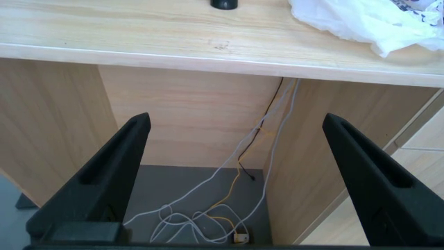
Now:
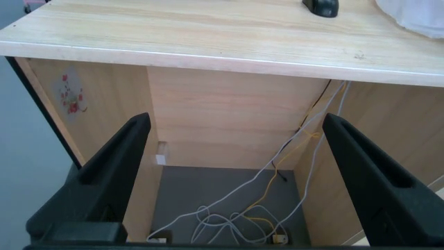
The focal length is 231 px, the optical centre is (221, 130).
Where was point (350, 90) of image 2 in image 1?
[300, 88]
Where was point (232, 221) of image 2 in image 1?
[194, 220]
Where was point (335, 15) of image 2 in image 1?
[233, 7]
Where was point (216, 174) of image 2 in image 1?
[182, 173]
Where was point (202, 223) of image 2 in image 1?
[163, 222]
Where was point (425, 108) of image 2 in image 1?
[352, 104]
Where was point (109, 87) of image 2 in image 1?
[29, 82]
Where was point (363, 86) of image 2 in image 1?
[310, 83]
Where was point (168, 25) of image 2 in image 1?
[25, 16]
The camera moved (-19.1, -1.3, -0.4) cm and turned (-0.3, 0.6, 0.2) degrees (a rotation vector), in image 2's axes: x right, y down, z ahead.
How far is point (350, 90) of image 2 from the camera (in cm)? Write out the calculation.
Same point in image 1: (300, 88)
Lens distortion: small
With the camera's turn undone = (300, 88) rotated by (0.3, -0.6, -0.2) degrees = (297, 87)
Disparity in x = 297 - 350 = -53 px
Pixels from centre = 297 - 221 = 76 px
Depth = (focal length * move right - pixels from centre * move ahead) / disparity = (231 * (-19.1) - 76 * (-0.4)) / (-53) = (-4412.1 - (-30.4)) / (-53) = -4381.7 / (-53) = 82.7 cm
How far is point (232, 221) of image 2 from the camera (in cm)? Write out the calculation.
Same point in image 1: (194, 220)
Lens distortion: small
With the camera's turn undone = (194, 220) rotated by (0.3, -0.6, -0.2) degrees = (192, 219)
Disparity in x = 192 - 232 = -40 px
Pixels from centre = 192 - 221 = -29 px
Depth = (focal length * move right - pixels from centre * move ahead) / disparity = (231 * (-19.1) - (-29) * (-0.4)) / (-40) = (-4412.1 - 11.6) / (-40) = -4423.7 / (-40) = 110.6 cm
